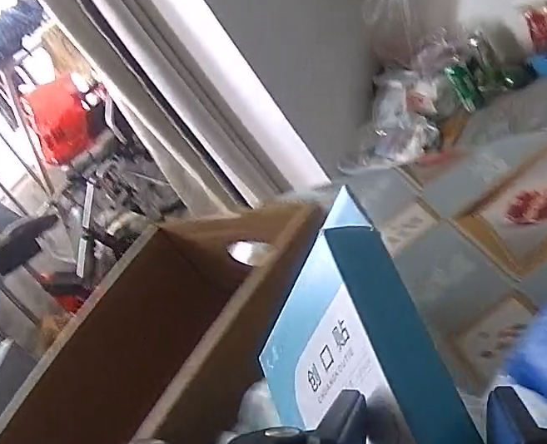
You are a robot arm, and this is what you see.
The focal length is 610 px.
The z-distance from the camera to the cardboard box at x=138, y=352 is 28.3 in.
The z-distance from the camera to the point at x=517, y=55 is 75.3 in.
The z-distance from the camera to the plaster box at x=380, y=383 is 5.3 in.
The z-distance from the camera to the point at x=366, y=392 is 5.5 in.
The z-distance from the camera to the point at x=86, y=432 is 25.7 in.
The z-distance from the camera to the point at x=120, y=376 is 27.5 in.
